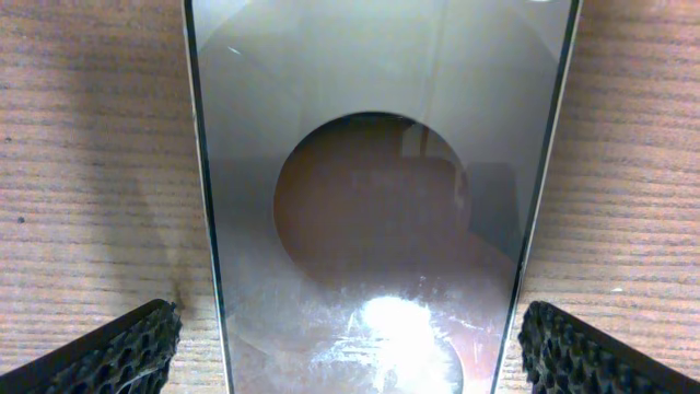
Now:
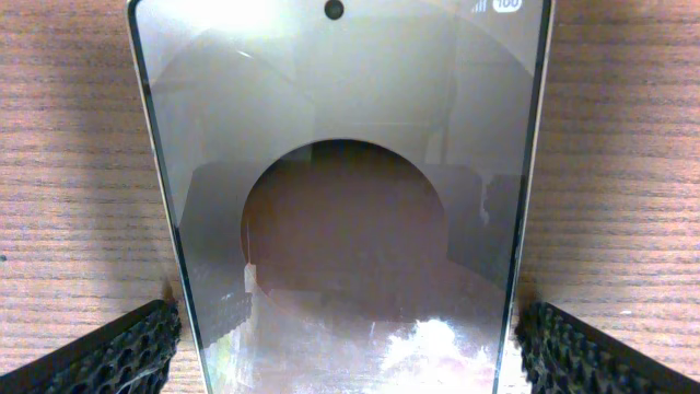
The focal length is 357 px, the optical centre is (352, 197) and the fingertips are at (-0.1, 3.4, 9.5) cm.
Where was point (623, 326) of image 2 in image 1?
[614, 303]
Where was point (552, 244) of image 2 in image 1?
[557, 223]
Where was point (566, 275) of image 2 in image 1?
[566, 253]
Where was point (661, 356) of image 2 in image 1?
[644, 331]
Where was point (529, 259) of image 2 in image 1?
[538, 236]
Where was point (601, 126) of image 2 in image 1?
[607, 115]
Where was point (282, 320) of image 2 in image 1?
[307, 287]
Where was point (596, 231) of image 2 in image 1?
[596, 213]
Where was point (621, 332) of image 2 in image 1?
[612, 308]
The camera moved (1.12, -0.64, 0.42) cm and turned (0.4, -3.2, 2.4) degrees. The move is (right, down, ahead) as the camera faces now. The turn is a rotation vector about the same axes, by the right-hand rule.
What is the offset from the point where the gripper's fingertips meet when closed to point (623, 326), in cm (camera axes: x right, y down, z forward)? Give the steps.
Match in image 1: (614, 303)
Lens distortion: small
With the camera's turn undone = (614, 303) rotated by (-0.4, 3.2, -2.4) degrees = (651, 299)
Shift in x = 651 - 623 = 28 px
Pixels from centre = 651 - 352 = 299 px
Depth = (focal length * move right - pixels from centre * move ahead) / shift = (357 * 1.12 - 299 * 0.42) / 28 = (399.84 - 125.58) / 28 = 274.26 / 28 = 9.8 cm
Right of the camera ~ 7.6 cm
Down from the camera ~ 3.6 cm
From the fingertips = (right, down, depth) - fingertips = (7.6, 3.6, 9.8) - (-0.1, 3.4, 9.5) = (7.7, 0.2, 0.3) cm
Would the fingertips close on that exact spot? no
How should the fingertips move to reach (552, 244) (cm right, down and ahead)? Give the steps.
Match in image 1: (557, 223)
Lens distortion: small
With the camera's turn undone = (557, 223) rotated by (-0.4, 3.2, -2.4) degrees = (586, 217)
Shift in x = 586 - 552 = 34 px
Pixels from centre = 586 - 352 = 234 px
Depth = (focal length * move right - pixels from centre * move ahead) / shift = (357 * 1.12 - 234 * 0.42) / 34 = (399.84 - 98.28) / 34 = 301.56 / 34 = 8.9 cm
Right of the camera = (x - centre x) * depth / focal length = (552 - 352) * 8.9 / 357 = 5.0 cm
Down from the camera = (y - centre y) * depth / focal length = (244 - 197) * 8.9 / 357 = 1.2 cm
From the fingertips = (right, down, depth) - fingertips = (5.0, 1.2, 8.9) - (-0.1, 3.4, 9.5) = (5.1, -2.2, -0.6) cm
Would the fingertips close on that exact spot? no
